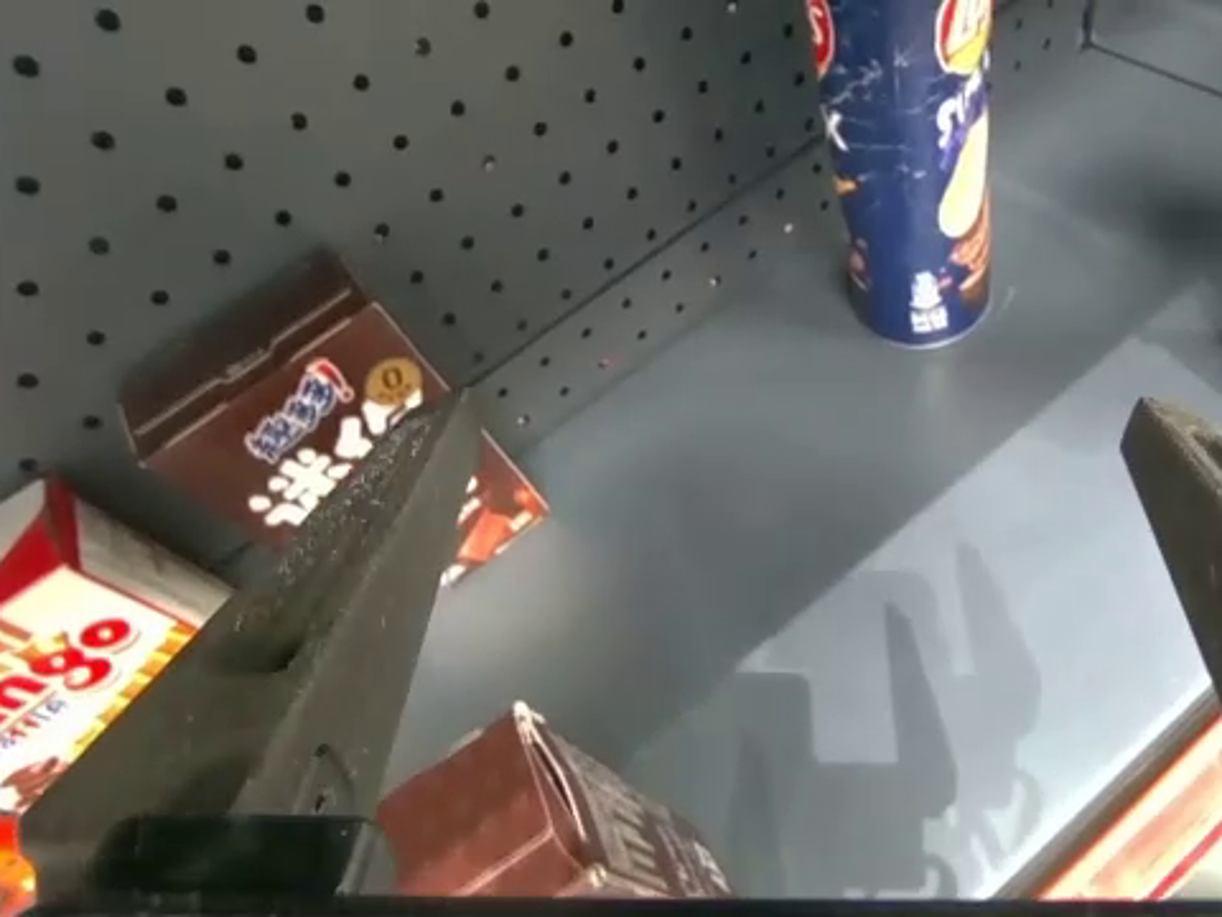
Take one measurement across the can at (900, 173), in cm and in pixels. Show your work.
True span ≈ 6.0 cm
Edges: (836, 173), (986, 173)
Span in pixels = 986 - 836 = 150 px
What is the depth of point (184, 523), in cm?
33.2
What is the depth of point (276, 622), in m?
0.081
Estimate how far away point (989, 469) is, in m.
0.358
